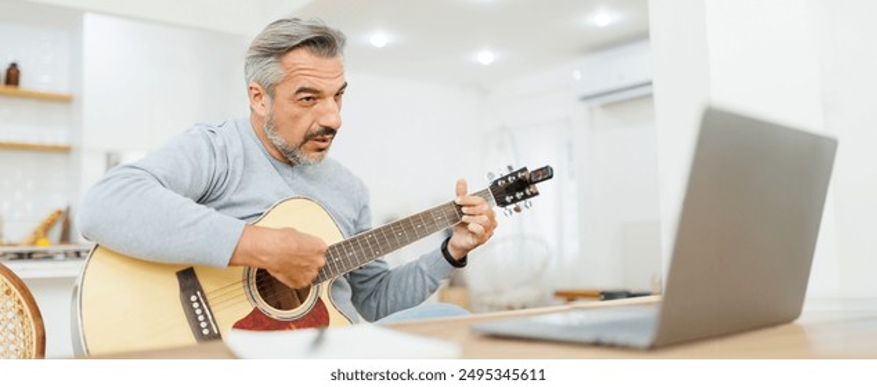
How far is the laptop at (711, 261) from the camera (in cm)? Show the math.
Edges: (474, 327), (835, 140)
True size ~ 27.4 cm
Size in pixels = sqrt((835 - 474)**2 + (327 - 140)**2) = 407 px
Focal length ~ 700 px
Depth = focal length * true size / size in pixels = 700 * 27.4 / 407 = 47.1 cm
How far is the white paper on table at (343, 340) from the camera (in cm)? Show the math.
Edges: (225, 344), (457, 344)
True size ~ 14.8 cm
Size in pixels = 457 - 225 = 232 px
Depth = focal length * true size / size in pixels = 700 * 14.8 / 232 = 44.7 cm
